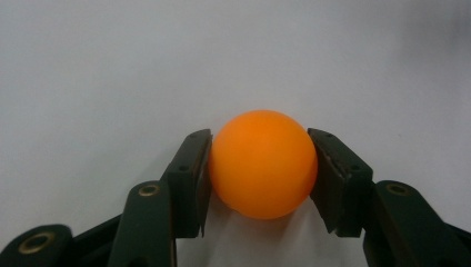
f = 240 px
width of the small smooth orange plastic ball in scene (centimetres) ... 3.6
